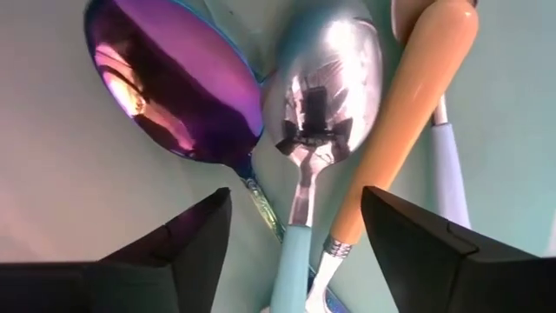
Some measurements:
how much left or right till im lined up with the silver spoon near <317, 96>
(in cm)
0.3 centimeters to the right
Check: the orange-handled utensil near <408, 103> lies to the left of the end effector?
no
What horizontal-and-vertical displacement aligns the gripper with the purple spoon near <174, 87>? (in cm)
4.3 centimeters to the left, then 4.5 centimeters up
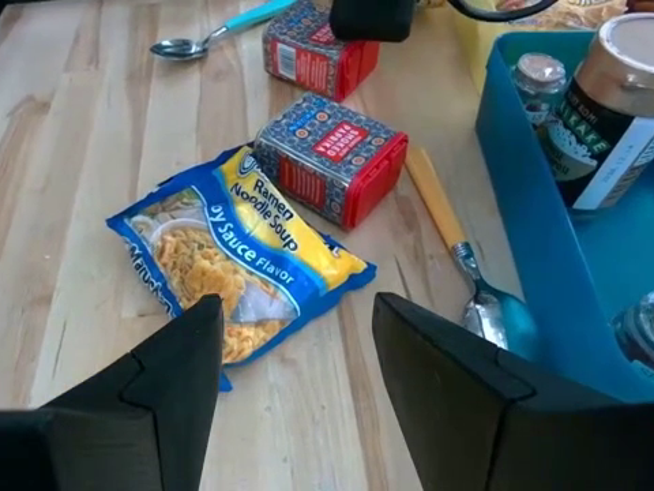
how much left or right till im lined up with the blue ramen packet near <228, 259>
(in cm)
3.2 centimeters to the left
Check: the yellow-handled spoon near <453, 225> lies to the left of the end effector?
no
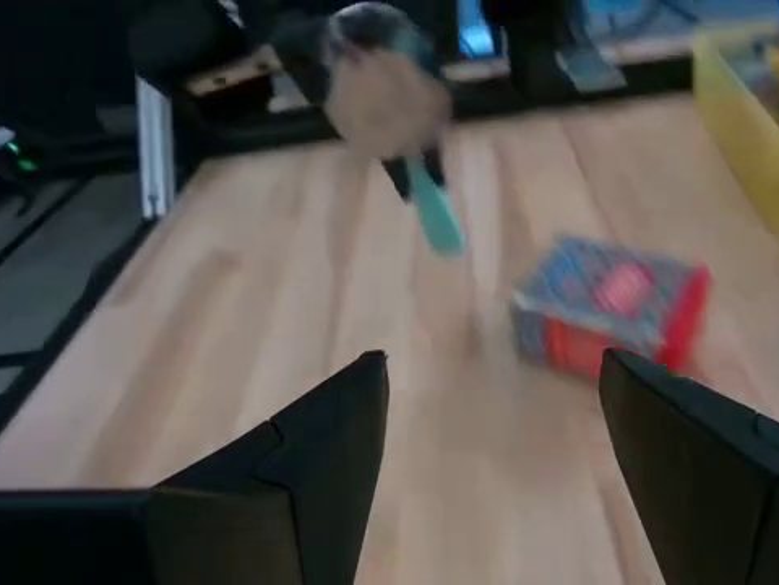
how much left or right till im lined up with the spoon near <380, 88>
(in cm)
4.0 centimeters to the left
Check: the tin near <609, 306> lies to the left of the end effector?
no
